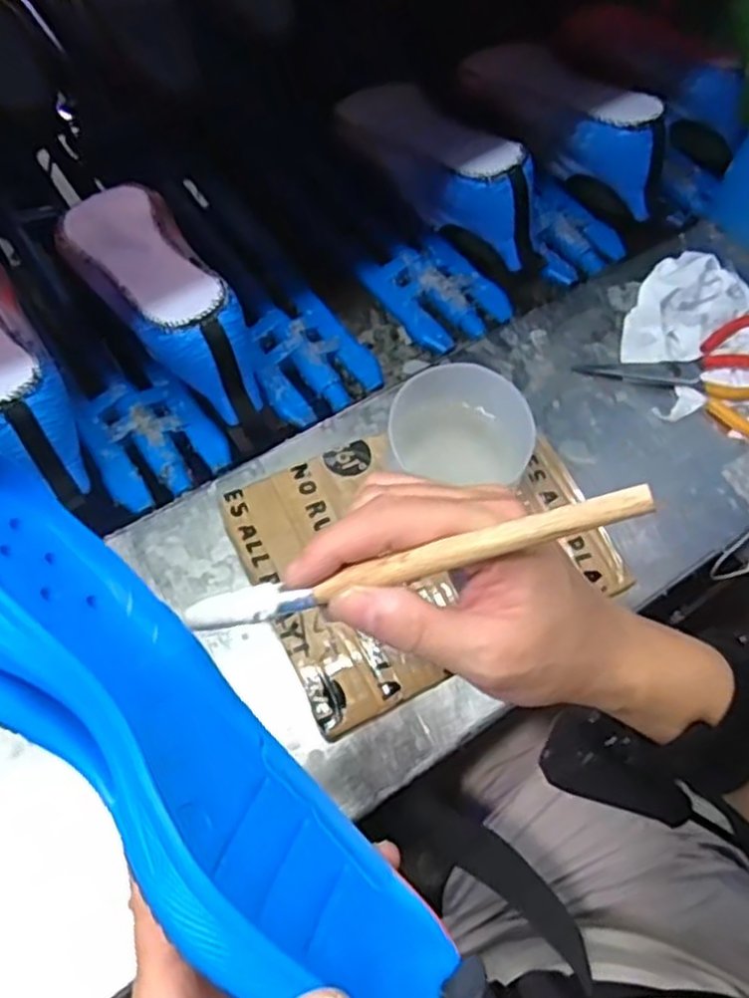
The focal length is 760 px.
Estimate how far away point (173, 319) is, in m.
0.532
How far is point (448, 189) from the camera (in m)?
0.635
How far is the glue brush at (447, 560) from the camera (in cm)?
27.4
